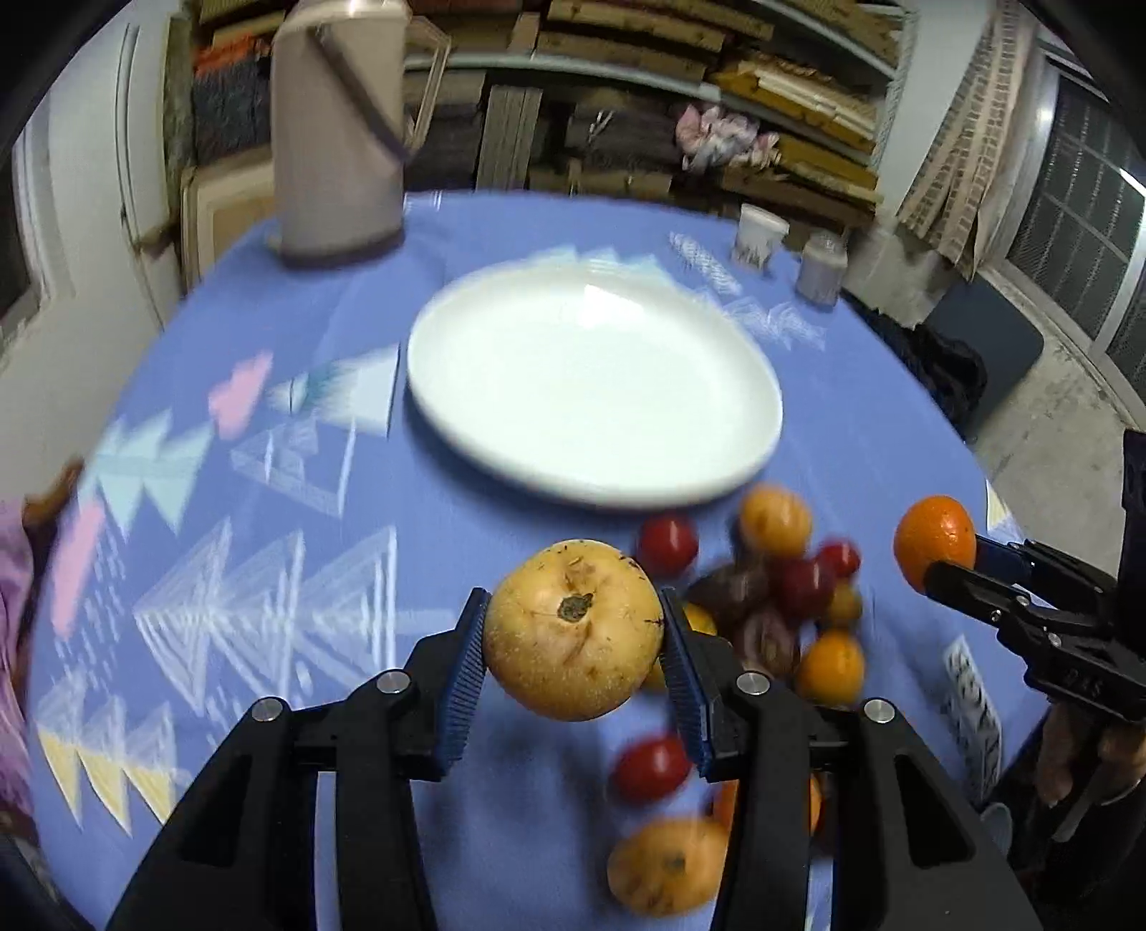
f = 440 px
Can you tell me which is farther away, the white oval plate seen at (596, 386) or the mandarin seen at (936, 541)? Answer in a sentence.
The white oval plate is deeper.
Which sits closer to the camera, the can seen at (824, 268) or the yellow pear seen at (574, 629), in this frame? Answer in a sentence.
The yellow pear is in front.
the yellow pear seen at (574, 629), width
A rough figure will do. Tell me briefly.
Close to 4 centimetres.
How much is the distance from the paper cup seen at (762, 233) to the yellow pear seen at (574, 629)? A rough figure will do. Tell me briefly.
About 60 centimetres apart.
Say how far the can seen at (824, 268) is from the mandarin seen at (936, 541). A rough figure will do. Tell me briefly.
About 48 centimetres, straight-line.
